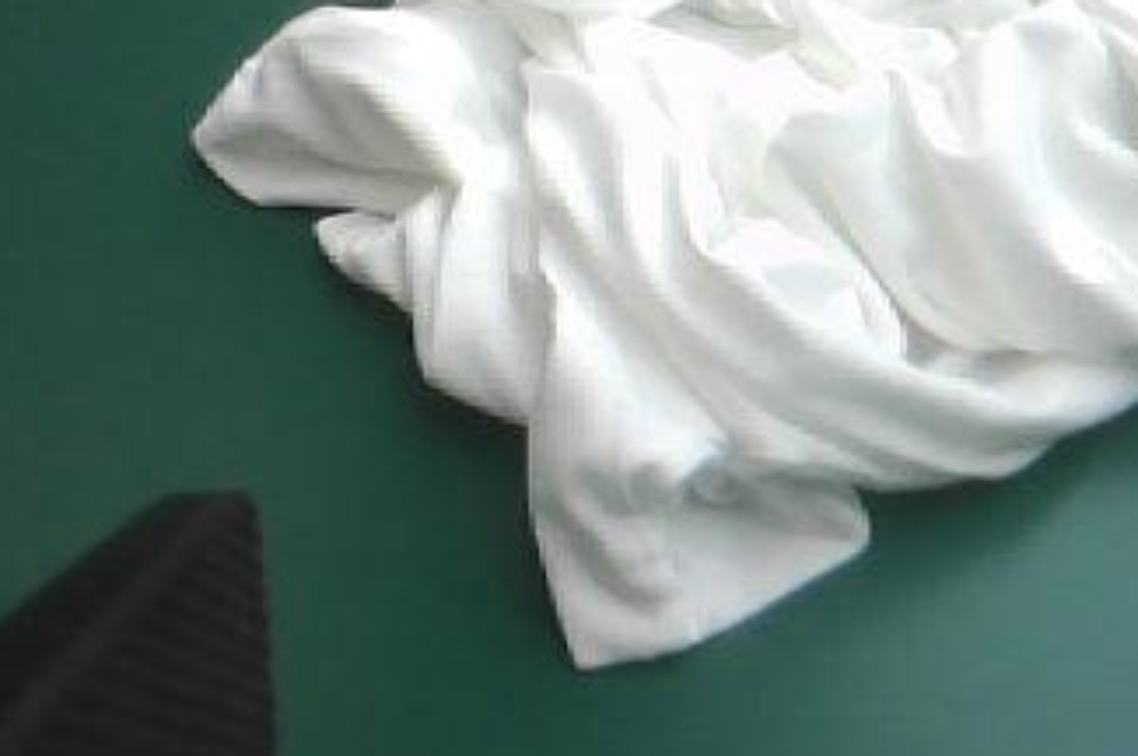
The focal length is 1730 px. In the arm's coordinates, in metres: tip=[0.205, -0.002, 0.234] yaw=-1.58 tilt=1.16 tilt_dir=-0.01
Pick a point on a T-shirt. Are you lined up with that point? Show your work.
T-shirt: at (1048, 134)
Going straight down, the gripper lands: below the picture
Error right in the picture ≈ 0.058 m
Error up in the picture ≈ 0.187 m
Picture right, in the arm's axes = (cos(yaw), sin(yaw)) = (cos(-1.58), sin(-1.58)) = (-0.009, -1.000)
Picture up, in the arm's axes = (-sin(yaw), cos(yaw)) = (1.000, -0.009)
Move = error right × picture right + error up × picture up = 0.058 × (-0.009, -1.000) + 0.187 × (1.000, -0.009) = (0.186, -0.060) m
Goal = tip + move = (0.205, -0.002) + (0.186, -0.060) = (0.391, -0.062) m
Length of the move = √(0.186² + (-0.060)²) = 0.195 m
Lined up (within 0.02 m)? 0.195 ≥ 0.02, so no
